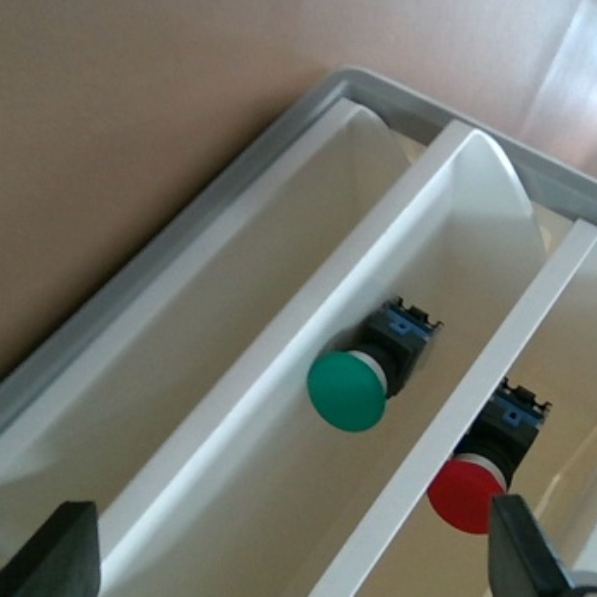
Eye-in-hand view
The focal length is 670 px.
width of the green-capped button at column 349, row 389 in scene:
3.6 cm
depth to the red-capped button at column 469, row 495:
28.2 cm
